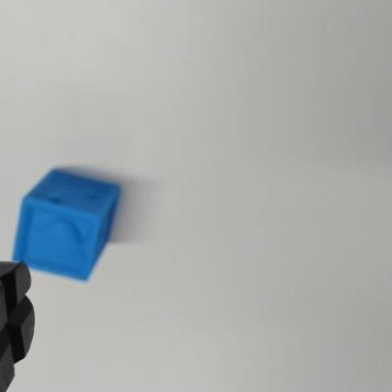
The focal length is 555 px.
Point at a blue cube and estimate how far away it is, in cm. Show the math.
Location: (66, 224)
Edge pixels: (52, 274), (77, 173)
Size in the image = sqrt((77 - 52)^2 + (274 - 173)^2) = 104 px
Actual size ≈ 7.5 cm
Distance from the camera = focal length * actual size / size in the image = 555 * 7.5 / 104 = 40.0 cm
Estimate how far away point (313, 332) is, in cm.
47.4
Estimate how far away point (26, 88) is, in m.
0.406
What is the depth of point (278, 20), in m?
0.391
